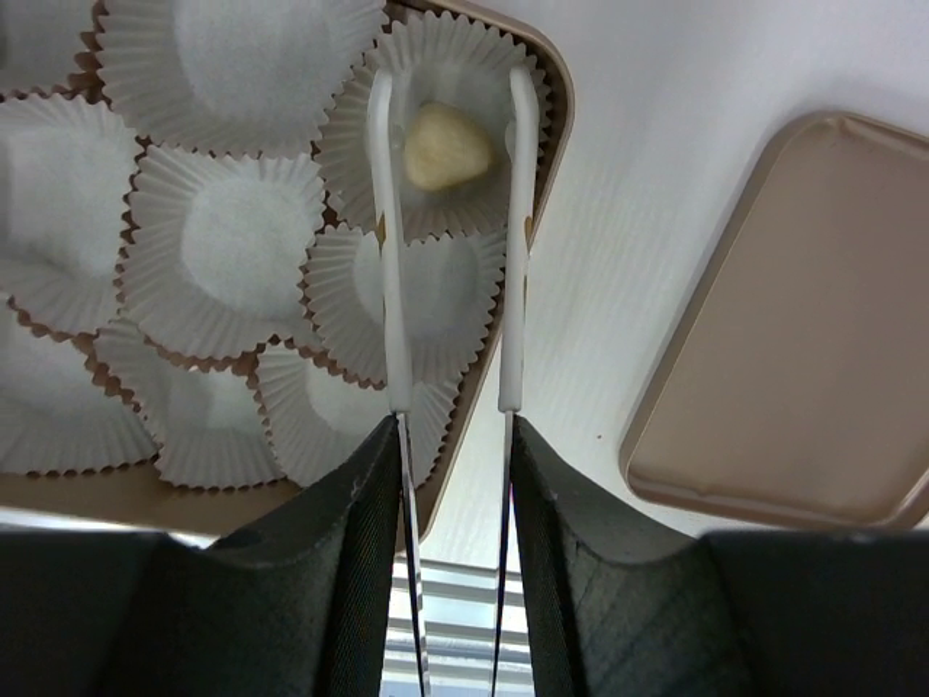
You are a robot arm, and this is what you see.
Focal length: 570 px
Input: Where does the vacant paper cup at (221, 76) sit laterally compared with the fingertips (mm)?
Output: left: 73 mm
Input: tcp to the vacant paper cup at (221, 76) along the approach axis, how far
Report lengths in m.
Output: 0.101 m
